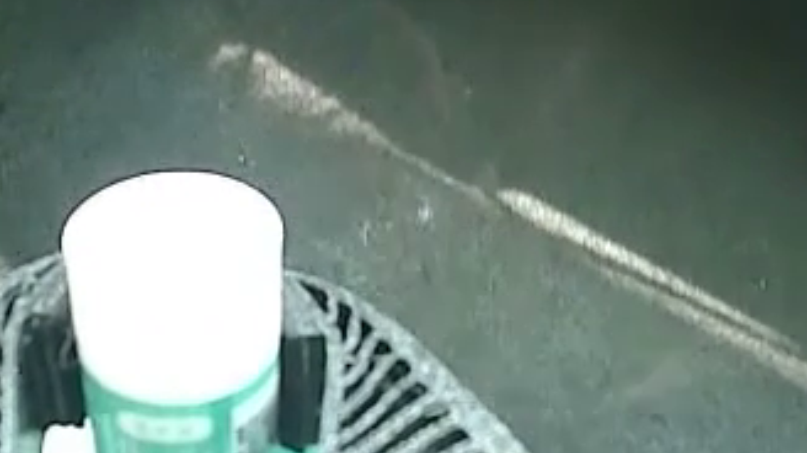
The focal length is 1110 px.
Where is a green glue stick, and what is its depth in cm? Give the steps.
Pixel: (173, 249)
Edge pixels: (97, 449), (274, 449)
Size in pixels = 274 - 97 = 177 px
Actual size ≈ 2.0 cm
Depth = focal length · actual size / size in pixels = 1110 · 2.0 / 177 = 12.5 cm
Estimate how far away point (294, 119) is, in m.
0.376
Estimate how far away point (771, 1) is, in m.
0.378
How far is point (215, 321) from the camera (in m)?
0.117
